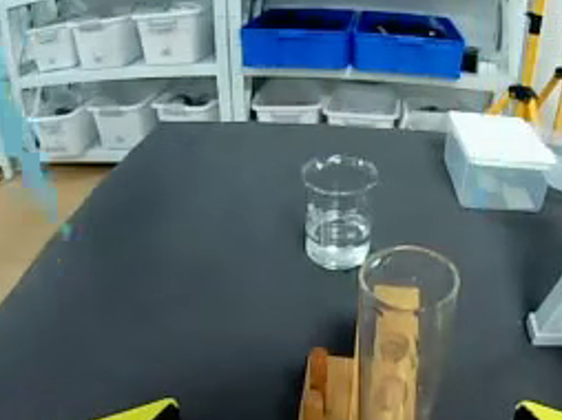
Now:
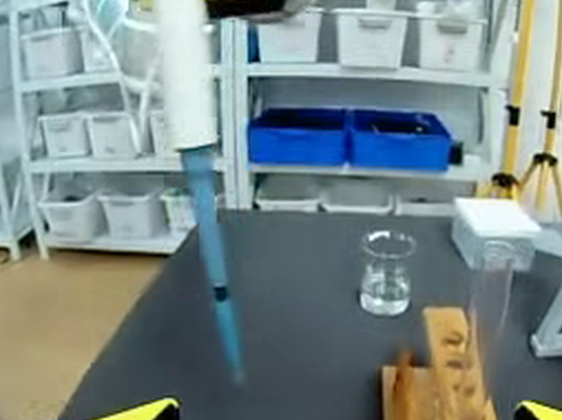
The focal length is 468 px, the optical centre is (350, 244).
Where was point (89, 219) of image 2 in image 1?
[80, 132]
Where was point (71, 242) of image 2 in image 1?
[63, 156]
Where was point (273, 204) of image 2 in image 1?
[270, 110]
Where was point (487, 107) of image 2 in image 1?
[507, 13]
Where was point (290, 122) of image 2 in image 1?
[290, 23]
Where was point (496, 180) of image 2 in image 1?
[513, 92]
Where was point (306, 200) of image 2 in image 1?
[307, 105]
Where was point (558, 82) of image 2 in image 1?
out of view
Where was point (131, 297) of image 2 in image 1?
hidden
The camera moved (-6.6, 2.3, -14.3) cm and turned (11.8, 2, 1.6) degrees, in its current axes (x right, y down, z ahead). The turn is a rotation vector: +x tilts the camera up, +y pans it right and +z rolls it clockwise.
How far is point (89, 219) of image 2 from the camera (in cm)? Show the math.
In image 1: (80, 132)
Lens distortion: too large to triangulate
Depth by eye ≈ 206.9 cm
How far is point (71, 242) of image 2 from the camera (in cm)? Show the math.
In image 1: (63, 156)
Lens distortion: too large to triangulate
Depth by eye ≈ 212.6 cm
